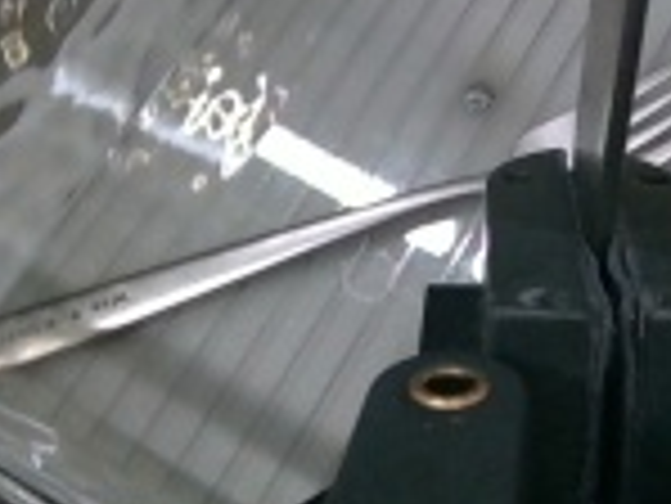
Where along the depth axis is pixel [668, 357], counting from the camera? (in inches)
Estimated at 2.9 inches.
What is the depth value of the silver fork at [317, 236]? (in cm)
It's 23.8 centimetres away.
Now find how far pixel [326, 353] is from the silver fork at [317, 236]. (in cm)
Estimated: 2.8 centimetres.
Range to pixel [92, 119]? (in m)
Somewhere near 0.241 metres.
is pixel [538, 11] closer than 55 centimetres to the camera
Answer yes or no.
Yes.
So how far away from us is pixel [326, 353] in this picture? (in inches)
Pixel [326, 353] sits about 9.0 inches away.
